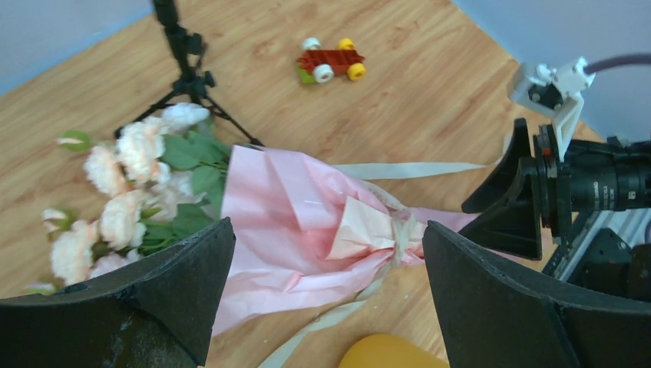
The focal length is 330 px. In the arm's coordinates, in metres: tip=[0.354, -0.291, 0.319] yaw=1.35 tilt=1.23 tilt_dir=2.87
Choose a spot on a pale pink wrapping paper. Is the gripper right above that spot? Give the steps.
Pale pink wrapping paper: pixel (288, 195)
Where the gripper would land: (295, 269)
Offset right in the picture: about -0.012 m
Offset up in the picture: about 0.081 m
Picture right, in the arm's axes = (cos(yaw), sin(yaw)) = (cos(1.35), sin(1.35)) = (0.219, 0.976)
Picture up, in the arm's axes = (-sin(yaw), cos(yaw)) = (-0.976, 0.219)
Move = offset right * picture right + offset up * picture up = -0.012 * (0.219, 0.976) + 0.081 * (-0.976, 0.219) = (-0.082, 0.006) m
Goal = tip + move = (0.354, -0.291) + (-0.082, 0.006) = (0.272, -0.285) m
Distance to move = sqrt((-0.082)^2 + 0.006^2) = 0.082 m
Lined up (within 0.02 m)? 0.082 >= 0.02, so no
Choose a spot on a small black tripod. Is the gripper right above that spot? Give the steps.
Small black tripod: pixel (188, 45)
Where the gripper would land: (295, 269)
Offset right in the picture: about -0.124 m
Offset up in the picture: about 0.214 m
Picture right, in the arm's axes = (cos(yaw), sin(yaw)) = (cos(1.35), sin(1.35)) = (0.219, 0.976)
Picture up, in the arm's axes = (-sin(yaw), cos(yaw)) = (-0.976, 0.219)
Move = offset right * picture right + offset up * picture up = -0.124 * (0.219, 0.976) + 0.214 * (-0.976, 0.219) = (-0.236, -0.074) m
Goal = tip + move = (0.354, -0.291) + (-0.236, -0.074) = (0.118, -0.365) m
Distance to move = sqrt((-0.236)^2 + (-0.074)^2) = 0.247 m
Lined up (within 0.02 m)? 0.247 >= 0.02, so no
